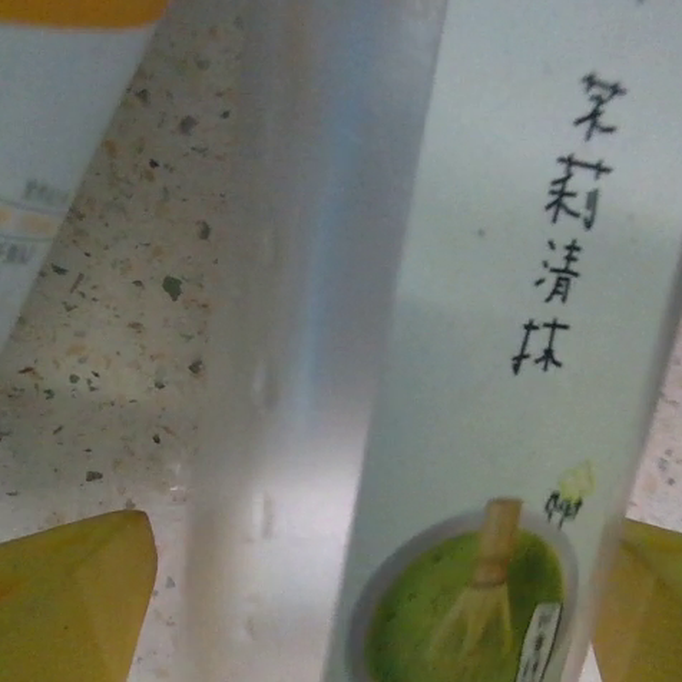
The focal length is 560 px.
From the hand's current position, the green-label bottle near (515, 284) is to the right.
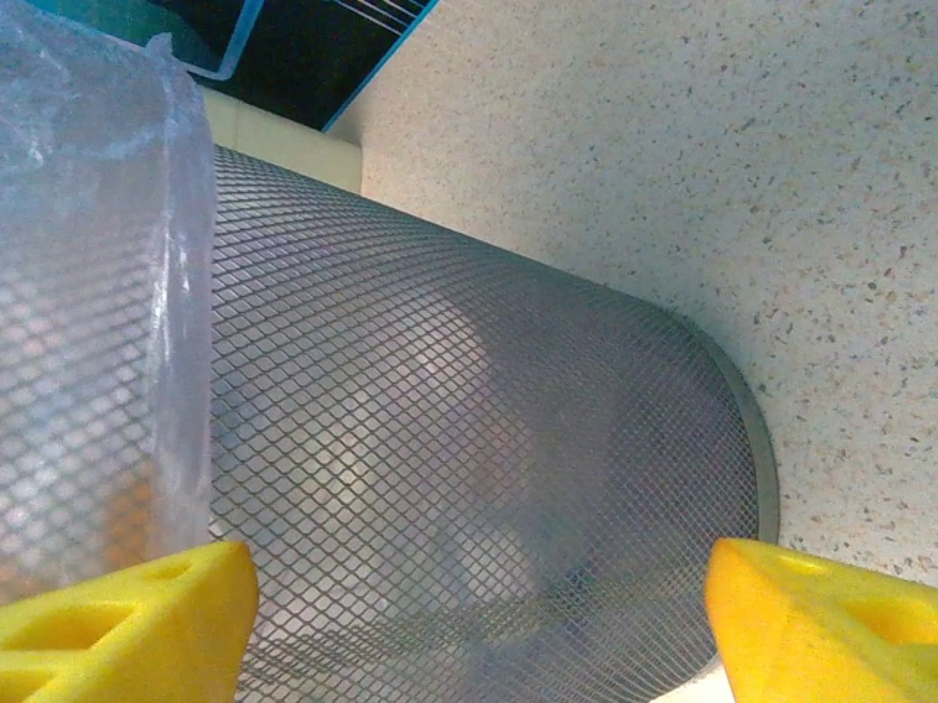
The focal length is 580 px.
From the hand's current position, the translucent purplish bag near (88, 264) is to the left.
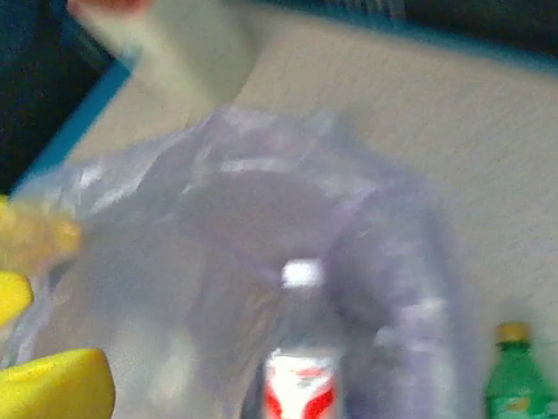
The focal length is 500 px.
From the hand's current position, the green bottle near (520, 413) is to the right.
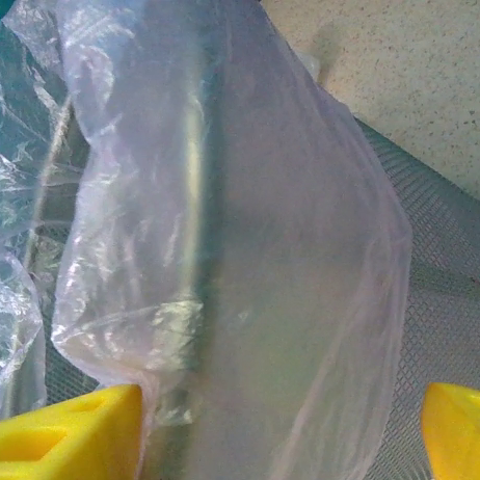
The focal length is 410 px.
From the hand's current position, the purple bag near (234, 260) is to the left.
